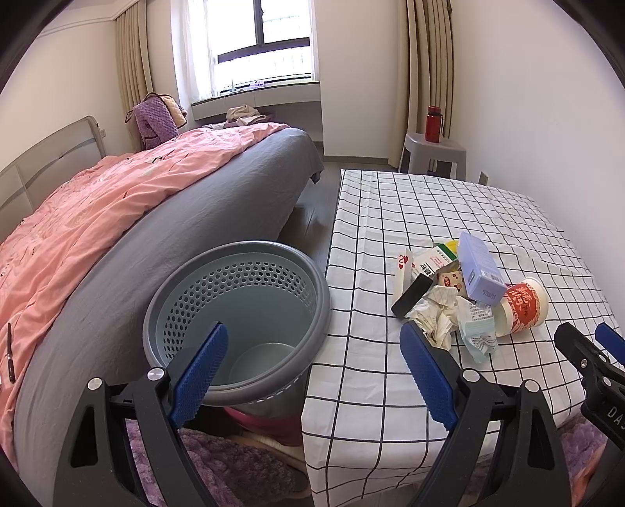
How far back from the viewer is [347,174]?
1.999 ft

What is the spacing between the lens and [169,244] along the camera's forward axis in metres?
0.406

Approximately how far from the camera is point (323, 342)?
25.7 centimetres

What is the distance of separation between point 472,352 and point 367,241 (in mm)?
253

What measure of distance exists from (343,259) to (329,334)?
0.134 meters

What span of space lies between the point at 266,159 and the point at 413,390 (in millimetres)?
785

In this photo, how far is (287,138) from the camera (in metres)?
0.969

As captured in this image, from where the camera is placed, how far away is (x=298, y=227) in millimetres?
1315

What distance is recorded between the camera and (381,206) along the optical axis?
49.6cm

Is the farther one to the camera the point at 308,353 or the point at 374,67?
the point at 374,67

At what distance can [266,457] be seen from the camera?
374mm

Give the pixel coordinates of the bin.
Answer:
(238, 312)

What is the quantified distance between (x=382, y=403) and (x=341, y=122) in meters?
2.077

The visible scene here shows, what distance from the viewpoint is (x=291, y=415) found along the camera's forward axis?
1.317 feet

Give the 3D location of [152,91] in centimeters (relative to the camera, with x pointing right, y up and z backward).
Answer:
(-171.9, 187.4, -161.2)

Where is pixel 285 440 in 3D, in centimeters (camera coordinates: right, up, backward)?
(-6.8, -42.2, -46.9)

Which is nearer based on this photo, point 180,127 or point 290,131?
point 290,131

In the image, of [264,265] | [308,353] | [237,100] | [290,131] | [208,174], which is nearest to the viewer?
[308,353]
